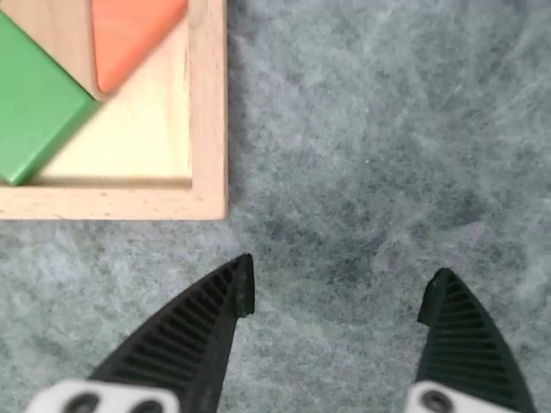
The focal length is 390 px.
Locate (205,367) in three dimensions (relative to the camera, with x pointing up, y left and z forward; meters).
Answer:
(-0.035, 0.014, 0.084)

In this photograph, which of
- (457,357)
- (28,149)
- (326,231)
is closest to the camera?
(457,357)

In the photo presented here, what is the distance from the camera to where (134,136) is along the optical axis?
12.2 cm

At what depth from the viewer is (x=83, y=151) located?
0.122 m

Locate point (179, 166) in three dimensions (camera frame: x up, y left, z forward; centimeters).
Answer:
(1.1, 2.9, 12.5)

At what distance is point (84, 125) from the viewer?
0.395 ft

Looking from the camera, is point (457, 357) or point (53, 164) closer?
point (457, 357)

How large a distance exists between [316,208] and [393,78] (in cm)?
4.8

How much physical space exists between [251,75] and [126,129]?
0.139 ft

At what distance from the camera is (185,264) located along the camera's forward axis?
13.4 cm

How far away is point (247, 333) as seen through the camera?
13.9 centimetres

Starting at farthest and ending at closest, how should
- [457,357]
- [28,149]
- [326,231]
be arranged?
[326,231] → [28,149] → [457,357]

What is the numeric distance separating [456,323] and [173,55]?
10.7 centimetres

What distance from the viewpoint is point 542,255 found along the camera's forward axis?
139 millimetres

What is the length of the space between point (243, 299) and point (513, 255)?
98 mm

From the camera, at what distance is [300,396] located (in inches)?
5.70

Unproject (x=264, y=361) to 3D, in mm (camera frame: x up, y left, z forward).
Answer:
(-58, 2, 141)

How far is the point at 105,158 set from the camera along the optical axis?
0.123m

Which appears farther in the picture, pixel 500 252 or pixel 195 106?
pixel 500 252

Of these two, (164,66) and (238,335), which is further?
(238,335)

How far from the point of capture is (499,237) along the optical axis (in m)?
0.136

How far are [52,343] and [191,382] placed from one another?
0.083 m

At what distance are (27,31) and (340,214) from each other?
0.352 ft
